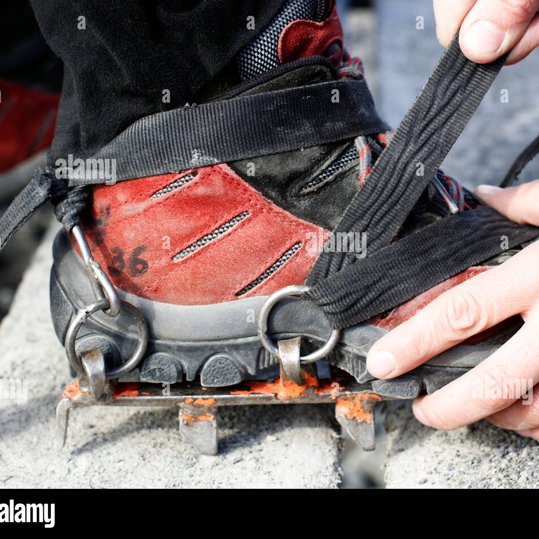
> Is the breadth of the metal ring located at (264, 325) smaller than 0.08 m? True or false?
true
> Compute the depth of the red suede panel located at (187, 226) in camera coordinates. Measure in metres.
0.492
> Actual length of the metal buckle located at (97, 275), please. Measure in metres.
0.048
> Can I get the width of the black nylon strap located at (241, 129)? Measure in metres.
0.030
> Depth to the metal buckle located at (97, 275), please. Measure in metres.
0.486
